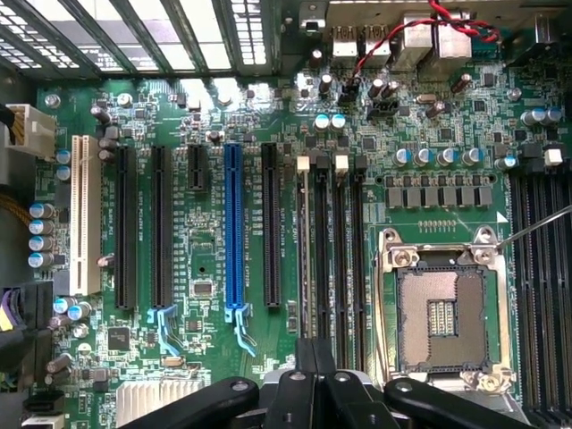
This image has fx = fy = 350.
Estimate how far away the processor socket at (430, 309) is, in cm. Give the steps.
Physical span: about 7.9 cm
Opposite edges: (374, 309), (508, 309)
Span in the image = 508 - 374 = 134 px
Depth = focal length * physical span / span in the image = 350 * 7.9 / 134 = 20.6 cm
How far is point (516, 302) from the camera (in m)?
0.201
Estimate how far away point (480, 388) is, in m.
0.193
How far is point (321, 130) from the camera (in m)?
0.202
